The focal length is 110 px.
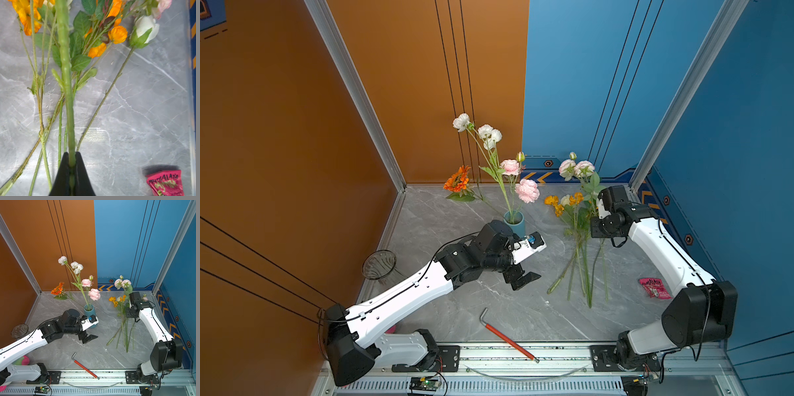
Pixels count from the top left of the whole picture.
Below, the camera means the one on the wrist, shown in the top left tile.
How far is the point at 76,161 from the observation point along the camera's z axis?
79mm

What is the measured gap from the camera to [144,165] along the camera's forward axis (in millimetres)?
296

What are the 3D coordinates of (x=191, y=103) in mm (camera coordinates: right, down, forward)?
(245, 13, 369)

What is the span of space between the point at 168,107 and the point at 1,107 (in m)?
0.40

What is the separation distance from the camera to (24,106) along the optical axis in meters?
0.22

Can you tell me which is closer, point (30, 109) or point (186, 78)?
point (30, 109)

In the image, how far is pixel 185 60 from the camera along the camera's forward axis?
0.32 m

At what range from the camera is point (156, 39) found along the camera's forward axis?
0.31 metres

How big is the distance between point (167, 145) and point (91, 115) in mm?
194

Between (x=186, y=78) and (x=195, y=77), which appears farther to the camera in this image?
(x=195, y=77)

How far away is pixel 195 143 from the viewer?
0.38 meters

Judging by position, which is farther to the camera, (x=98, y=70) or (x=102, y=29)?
(x=98, y=70)

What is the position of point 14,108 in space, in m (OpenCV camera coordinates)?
(-0.190, 0.023, 0.217)

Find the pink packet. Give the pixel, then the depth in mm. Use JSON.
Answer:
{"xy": [164, 184], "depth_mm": 296}

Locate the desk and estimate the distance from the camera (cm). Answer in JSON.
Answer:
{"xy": [148, 110], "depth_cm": 29.9}

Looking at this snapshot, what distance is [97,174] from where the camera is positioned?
0.27 m

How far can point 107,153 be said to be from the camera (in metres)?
0.27

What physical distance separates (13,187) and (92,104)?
0.25 meters

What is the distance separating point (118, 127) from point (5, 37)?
33.4cm
